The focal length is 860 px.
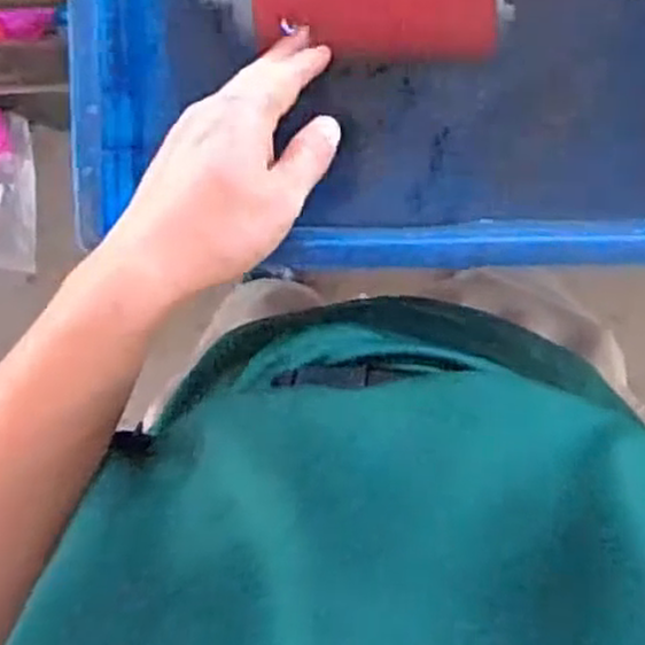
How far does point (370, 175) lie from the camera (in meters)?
0.53

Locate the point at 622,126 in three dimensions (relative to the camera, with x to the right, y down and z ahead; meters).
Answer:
(0.192, -0.125, 0.526)

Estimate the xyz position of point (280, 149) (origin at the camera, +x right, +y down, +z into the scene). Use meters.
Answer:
(-0.021, -0.091, 0.444)

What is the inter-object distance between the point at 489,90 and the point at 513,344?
160mm

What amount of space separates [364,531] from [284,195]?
179mm

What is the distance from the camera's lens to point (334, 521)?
315 mm

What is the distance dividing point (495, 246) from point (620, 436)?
0.387ft

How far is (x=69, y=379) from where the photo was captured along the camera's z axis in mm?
402

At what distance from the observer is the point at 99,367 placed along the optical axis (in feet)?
1.34

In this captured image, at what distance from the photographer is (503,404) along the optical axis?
0.43 meters

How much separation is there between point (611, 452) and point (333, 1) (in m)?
0.30

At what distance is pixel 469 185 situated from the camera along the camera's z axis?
0.53 metres

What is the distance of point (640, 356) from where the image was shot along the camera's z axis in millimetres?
1467

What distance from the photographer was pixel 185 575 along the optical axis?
1.076 ft

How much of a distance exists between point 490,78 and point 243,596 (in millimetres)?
341

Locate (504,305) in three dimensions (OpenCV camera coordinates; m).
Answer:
(0.135, -0.014, 0.634)

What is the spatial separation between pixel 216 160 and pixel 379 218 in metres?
0.15

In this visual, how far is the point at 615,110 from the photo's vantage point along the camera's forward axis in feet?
1.71
